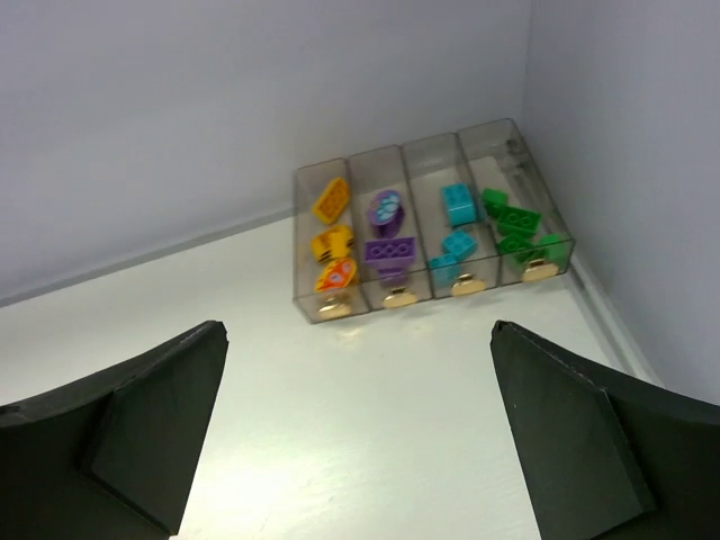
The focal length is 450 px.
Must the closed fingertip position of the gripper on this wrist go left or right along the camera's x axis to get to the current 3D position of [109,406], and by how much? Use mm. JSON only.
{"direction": "left", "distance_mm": 47}

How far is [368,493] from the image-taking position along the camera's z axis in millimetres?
436

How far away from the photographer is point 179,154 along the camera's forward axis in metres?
0.608

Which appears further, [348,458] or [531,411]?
[348,458]

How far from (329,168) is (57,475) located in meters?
0.606

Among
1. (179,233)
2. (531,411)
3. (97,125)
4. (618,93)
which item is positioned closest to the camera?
(531,411)

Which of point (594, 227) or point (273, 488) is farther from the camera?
point (594, 227)

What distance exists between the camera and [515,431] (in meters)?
0.126

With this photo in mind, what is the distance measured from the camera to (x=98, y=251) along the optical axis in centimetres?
71.7

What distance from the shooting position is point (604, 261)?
1.668 ft

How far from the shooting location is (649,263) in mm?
425

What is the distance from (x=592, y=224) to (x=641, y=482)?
508 millimetres

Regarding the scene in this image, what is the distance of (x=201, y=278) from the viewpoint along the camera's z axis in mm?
649

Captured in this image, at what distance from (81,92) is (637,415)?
0.627 m

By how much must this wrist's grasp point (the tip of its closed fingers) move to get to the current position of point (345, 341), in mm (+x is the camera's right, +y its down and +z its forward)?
(-12, 68, 387)

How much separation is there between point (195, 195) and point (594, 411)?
2.179 ft

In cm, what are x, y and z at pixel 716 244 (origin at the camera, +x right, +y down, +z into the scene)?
(27.5, -1.8, 33.4)

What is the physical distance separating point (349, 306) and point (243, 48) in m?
0.326

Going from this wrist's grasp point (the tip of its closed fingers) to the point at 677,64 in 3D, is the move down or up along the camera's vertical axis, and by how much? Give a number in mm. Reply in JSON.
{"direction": "up", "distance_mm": 171}

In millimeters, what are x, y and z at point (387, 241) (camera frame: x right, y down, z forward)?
(39, -33, 546)

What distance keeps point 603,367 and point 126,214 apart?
0.707 meters

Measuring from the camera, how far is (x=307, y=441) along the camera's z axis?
18.84 inches

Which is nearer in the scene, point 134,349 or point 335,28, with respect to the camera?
point 335,28

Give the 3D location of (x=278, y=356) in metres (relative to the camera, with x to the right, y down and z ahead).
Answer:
(-0.096, 0.108, 0.547)

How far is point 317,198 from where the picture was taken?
26.82 inches

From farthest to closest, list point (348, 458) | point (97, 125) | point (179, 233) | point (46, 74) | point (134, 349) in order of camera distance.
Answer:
1. point (179, 233)
2. point (134, 349)
3. point (97, 125)
4. point (46, 74)
5. point (348, 458)

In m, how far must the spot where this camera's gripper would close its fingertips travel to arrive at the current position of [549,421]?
0.066
